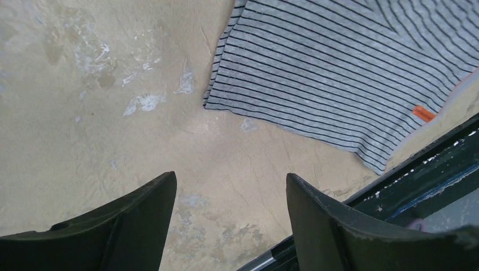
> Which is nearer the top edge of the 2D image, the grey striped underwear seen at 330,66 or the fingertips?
the grey striped underwear seen at 330,66
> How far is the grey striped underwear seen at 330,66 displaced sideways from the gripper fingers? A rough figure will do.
right: 9 cm
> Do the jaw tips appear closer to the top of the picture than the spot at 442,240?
yes
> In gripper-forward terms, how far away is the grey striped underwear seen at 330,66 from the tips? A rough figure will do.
11 cm
